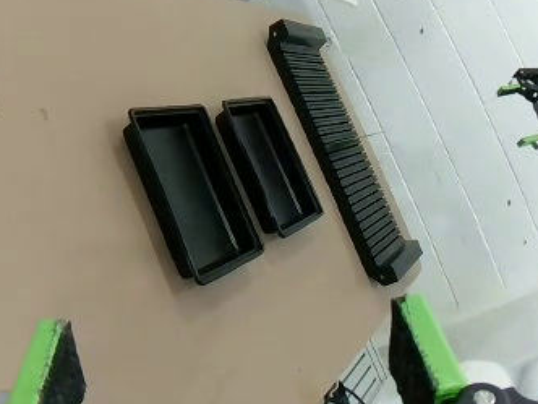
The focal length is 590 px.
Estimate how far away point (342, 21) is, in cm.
212.9
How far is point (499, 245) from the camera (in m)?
1.913
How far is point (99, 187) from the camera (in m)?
0.536
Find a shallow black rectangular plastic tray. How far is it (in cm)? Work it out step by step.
Position in the image: (203, 214)
Edge pixels: (158, 109), (226, 273)
Span in the image = √((226 - 158)² + (273 - 109)²) = 178 px
True span ≈ 18.7 cm
Distance from the camera = focal length · true span / span in the image = 590 · 18.7 / 178 = 62.0 cm
